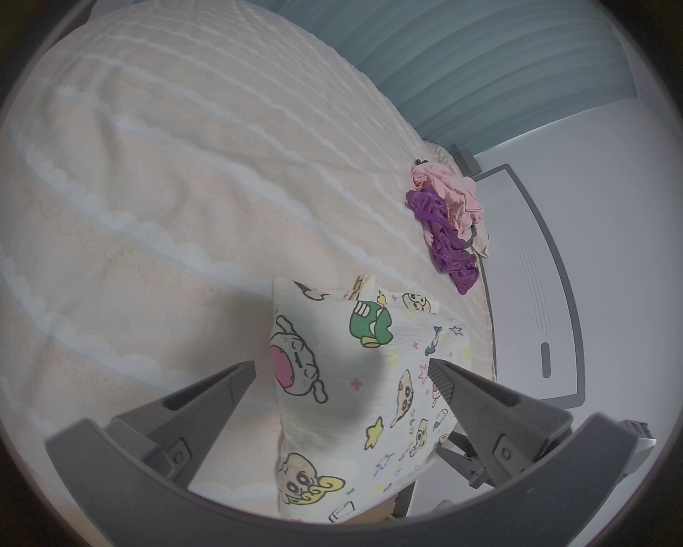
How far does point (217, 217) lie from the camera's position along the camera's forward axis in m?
0.116

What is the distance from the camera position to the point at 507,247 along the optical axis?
0.798 metres

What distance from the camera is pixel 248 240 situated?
0.130m

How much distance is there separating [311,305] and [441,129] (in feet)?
5.667

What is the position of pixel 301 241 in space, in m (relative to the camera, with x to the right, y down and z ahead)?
(-0.035, -0.029, 0.161)

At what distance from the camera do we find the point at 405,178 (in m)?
0.412

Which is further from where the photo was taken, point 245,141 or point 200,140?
point 245,141

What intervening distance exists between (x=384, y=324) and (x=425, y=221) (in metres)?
0.319

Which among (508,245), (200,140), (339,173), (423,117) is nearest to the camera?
(200,140)

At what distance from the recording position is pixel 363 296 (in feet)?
0.601

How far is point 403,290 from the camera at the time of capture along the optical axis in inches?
10.16

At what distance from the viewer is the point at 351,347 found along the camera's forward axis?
11.7cm

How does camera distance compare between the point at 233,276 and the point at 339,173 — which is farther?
the point at 339,173

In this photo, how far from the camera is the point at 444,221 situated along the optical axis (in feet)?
1.214

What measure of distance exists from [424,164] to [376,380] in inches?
24.33

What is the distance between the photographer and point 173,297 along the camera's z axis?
3.47 inches

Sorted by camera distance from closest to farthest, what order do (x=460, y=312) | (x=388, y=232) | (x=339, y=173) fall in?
(x=339, y=173)
(x=388, y=232)
(x=460, y=312)

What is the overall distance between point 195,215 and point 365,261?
17.2 cm

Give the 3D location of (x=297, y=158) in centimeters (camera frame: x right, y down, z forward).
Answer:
(-4.9, -13.1, 18.5)

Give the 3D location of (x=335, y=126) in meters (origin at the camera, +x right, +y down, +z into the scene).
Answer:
(-0.009, -0.252, 0.266)

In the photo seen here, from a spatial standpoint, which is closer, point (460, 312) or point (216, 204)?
point (216, 204)

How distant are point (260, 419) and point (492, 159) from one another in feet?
6.027

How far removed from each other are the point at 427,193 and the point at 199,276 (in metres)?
0.471
